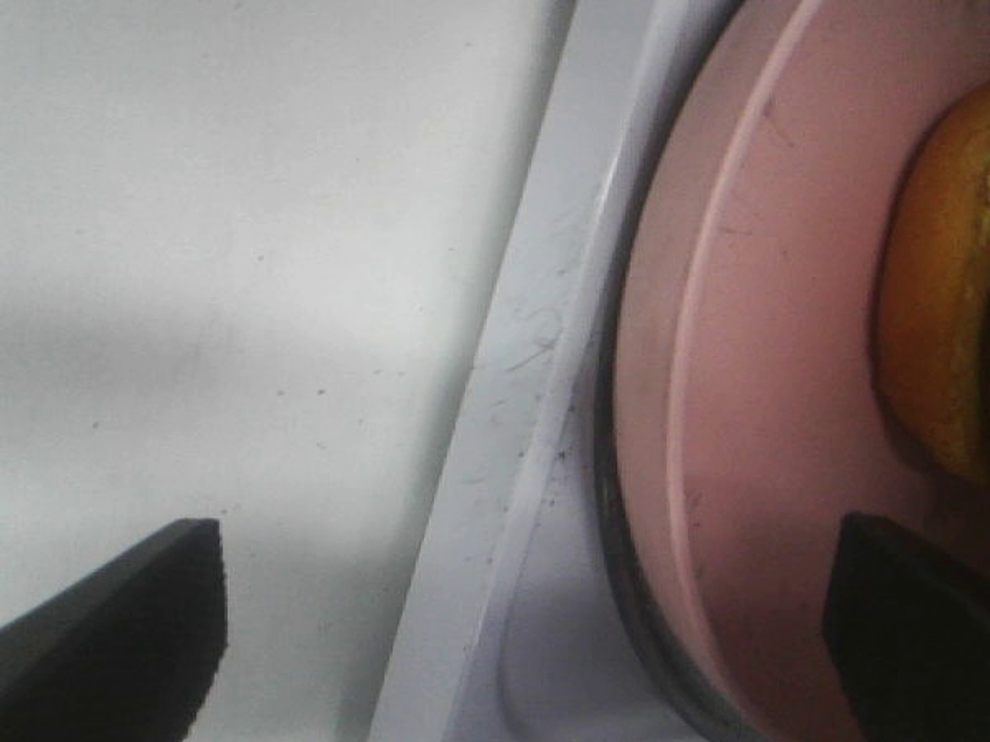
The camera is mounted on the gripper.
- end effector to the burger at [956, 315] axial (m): 0.080
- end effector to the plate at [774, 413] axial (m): 0.080
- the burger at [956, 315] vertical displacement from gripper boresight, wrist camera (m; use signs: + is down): -0.014
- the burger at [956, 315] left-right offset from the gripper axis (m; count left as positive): -0.101
